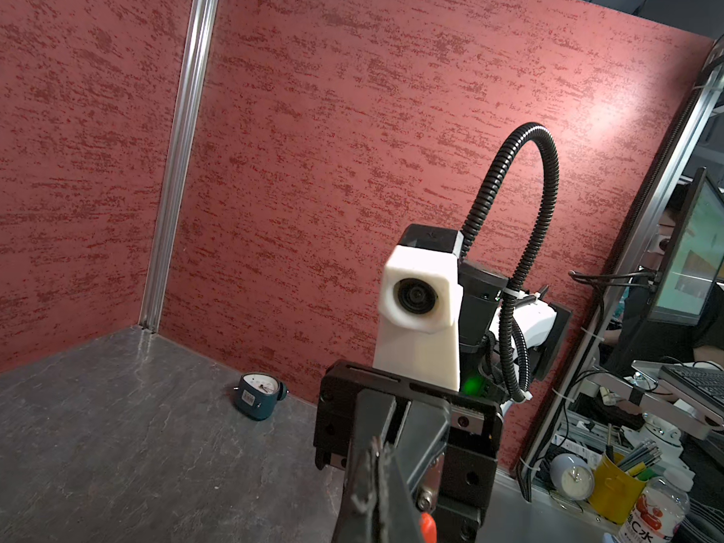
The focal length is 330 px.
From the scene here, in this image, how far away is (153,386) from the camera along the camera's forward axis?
2.260ft

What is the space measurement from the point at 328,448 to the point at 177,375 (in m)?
0.67

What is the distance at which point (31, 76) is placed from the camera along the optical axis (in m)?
0.53

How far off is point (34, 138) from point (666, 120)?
1119 mm

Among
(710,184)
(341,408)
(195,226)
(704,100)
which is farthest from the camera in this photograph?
(195,226)

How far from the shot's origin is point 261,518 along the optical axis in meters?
0.51

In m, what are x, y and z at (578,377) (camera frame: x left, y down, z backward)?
(-0.471, 0.215, -0.689)

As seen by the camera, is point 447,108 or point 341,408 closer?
point 341,408

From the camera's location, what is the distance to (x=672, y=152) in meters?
0.59

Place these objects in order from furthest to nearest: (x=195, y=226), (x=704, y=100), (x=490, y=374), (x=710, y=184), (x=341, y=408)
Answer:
(x=195, y=226) > (x=704, y=100) > (x=710, y=184) > (x=490, y=374) > (x=341, y=408)

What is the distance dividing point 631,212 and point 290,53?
2.612 ft

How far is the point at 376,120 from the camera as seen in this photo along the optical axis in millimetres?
735

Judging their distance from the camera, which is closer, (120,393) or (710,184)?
(710,184)

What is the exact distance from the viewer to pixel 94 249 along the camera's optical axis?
2.355ft

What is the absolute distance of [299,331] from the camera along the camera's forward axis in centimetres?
85.1

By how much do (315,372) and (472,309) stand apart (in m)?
0.69

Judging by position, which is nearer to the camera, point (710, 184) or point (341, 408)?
point (341, 408)

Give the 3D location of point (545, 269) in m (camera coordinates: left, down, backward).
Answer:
(-0.403, -0.003, -0.704)

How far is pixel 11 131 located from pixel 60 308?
1.058 ft

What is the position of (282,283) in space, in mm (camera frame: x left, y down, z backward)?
(197, 28, -840)

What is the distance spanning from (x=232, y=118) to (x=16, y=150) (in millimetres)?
386

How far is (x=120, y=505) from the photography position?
0.47 meters

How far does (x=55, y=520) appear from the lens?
428mm
